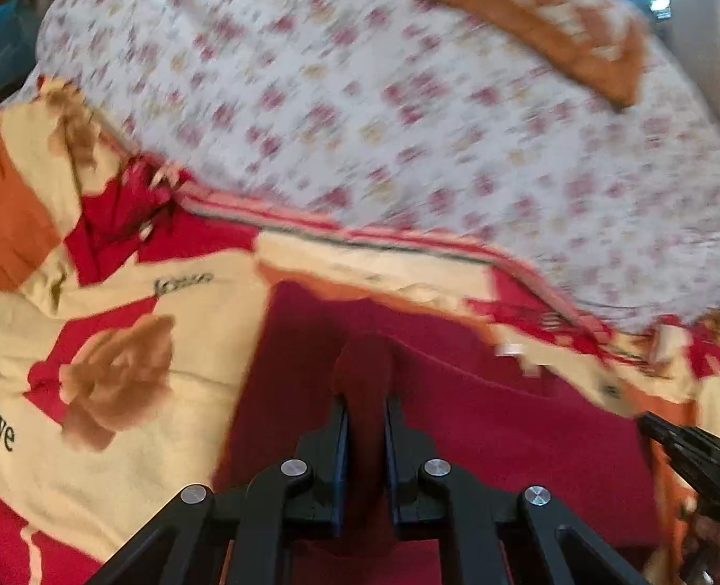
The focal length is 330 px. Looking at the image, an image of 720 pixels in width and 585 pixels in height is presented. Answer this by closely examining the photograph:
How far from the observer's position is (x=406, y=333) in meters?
0.270

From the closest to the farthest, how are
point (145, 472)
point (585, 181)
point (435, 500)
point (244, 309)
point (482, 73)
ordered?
1. point (435, 500)
2. point (145, 472)
3. point (244, 309)
4. point (482, 73)
5. point (585, 181)

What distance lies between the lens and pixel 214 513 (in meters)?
0.058

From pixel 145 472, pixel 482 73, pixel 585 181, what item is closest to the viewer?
pixel 145 472

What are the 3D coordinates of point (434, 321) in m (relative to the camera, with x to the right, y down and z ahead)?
(0.068, 0.026, 0.291)

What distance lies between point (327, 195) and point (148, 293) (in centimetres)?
20.6

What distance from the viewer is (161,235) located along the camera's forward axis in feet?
0.933

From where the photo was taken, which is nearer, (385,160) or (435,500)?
(435,500)

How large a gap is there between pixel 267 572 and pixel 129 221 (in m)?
0.333

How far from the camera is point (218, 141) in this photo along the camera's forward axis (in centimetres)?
30.9

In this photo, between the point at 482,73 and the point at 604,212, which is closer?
the point at 482,73

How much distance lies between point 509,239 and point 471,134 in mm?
134

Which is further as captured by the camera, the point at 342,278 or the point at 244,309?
the point at 342,278

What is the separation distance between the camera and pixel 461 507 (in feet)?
0.192

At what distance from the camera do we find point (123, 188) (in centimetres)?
26.7

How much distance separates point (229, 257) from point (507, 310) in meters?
0.313

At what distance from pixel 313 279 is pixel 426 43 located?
30.0 cm

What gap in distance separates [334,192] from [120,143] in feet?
0.894

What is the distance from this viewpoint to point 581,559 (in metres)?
0.038

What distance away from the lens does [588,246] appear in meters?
0.376

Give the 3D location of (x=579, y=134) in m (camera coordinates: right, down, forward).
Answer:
(0.289, -0.220, 0.326)

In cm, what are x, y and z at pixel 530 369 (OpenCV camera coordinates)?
(16.9, 7.4, 28.6)

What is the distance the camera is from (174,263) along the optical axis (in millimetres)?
271
